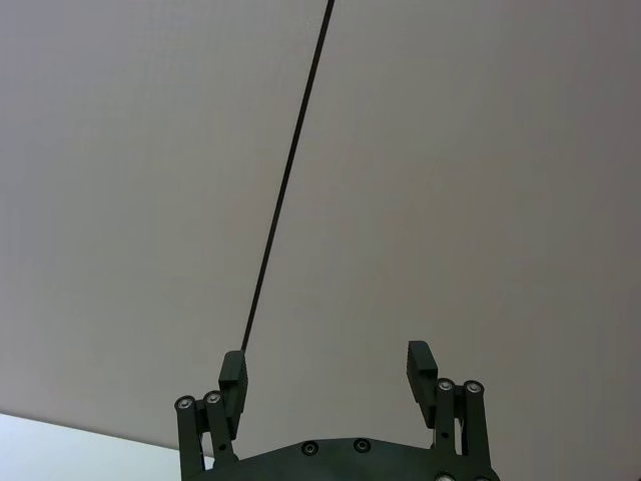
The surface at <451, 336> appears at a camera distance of 32.8 centimeters.
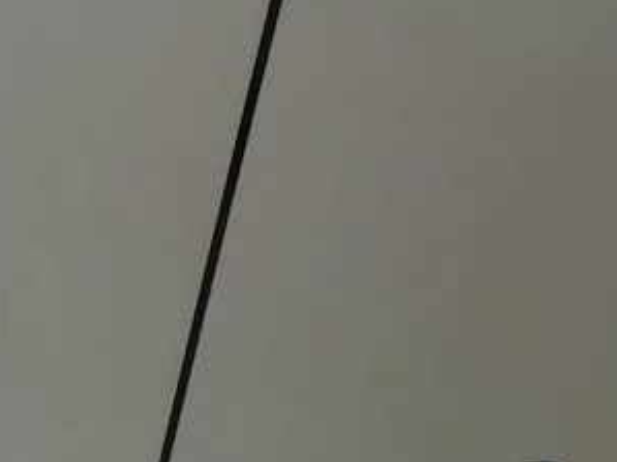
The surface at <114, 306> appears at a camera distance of 29.4 centimeters.
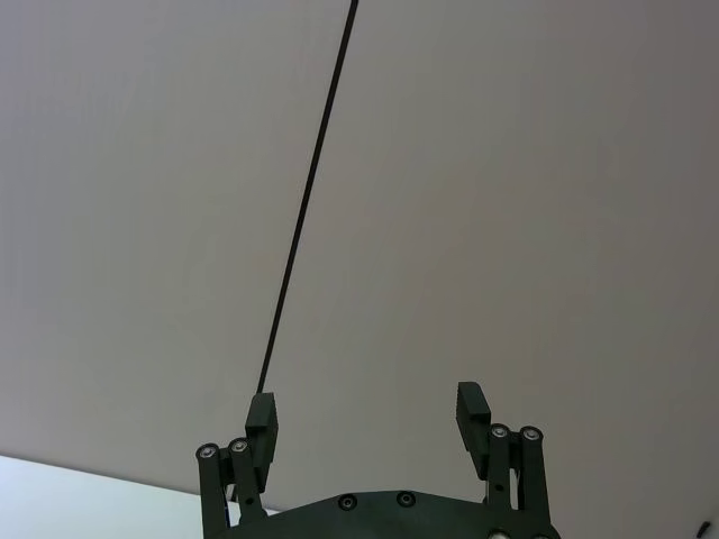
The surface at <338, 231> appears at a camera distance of 28.2 centimeters.
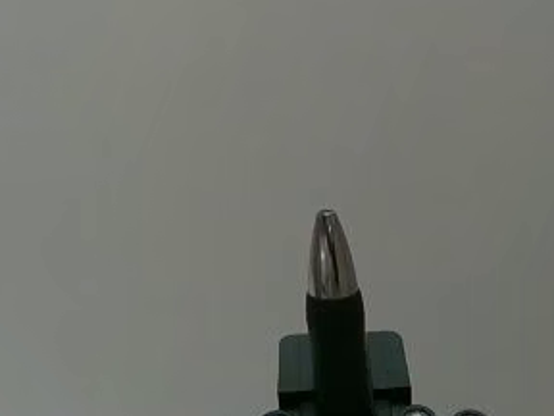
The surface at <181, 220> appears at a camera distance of 33.4 centimeters.
